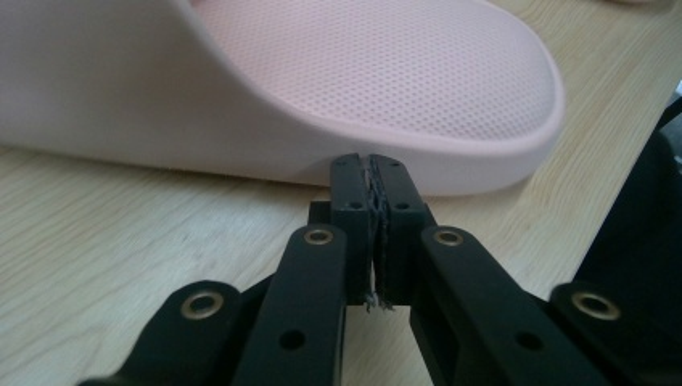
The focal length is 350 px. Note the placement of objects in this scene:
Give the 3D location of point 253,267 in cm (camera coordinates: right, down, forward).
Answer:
(-2.6, 2.3, 10.4)

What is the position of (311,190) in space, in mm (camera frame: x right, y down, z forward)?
(-9, -1, 108)

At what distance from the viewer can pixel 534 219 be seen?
132 millimetres

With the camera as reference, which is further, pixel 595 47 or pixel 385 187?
pixel 595 47

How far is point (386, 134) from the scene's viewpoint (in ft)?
0.327

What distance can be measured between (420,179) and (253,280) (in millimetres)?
59

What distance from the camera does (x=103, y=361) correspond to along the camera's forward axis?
8.8cm

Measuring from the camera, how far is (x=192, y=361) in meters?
0.050

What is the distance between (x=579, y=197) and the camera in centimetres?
14.2

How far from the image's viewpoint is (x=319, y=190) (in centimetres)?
10.9

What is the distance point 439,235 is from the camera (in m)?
0.077

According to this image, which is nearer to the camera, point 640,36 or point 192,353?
point 192,353

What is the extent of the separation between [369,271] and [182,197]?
0.064 m

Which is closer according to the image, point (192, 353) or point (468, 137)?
point (192, 353)

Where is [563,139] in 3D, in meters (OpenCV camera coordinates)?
(0.100, -0.024, 0.153)

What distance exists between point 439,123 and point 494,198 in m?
0.041

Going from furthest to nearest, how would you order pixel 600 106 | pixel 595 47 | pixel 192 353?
pixel 595 47 > pixel 600 106 > pixel 192 353

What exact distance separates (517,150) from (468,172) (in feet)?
0.086

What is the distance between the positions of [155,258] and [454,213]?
9.2 cm

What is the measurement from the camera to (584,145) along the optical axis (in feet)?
0.508

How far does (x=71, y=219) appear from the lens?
0.100m

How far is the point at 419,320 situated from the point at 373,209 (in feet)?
0.090

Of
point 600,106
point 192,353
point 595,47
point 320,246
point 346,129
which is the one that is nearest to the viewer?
point 192,353
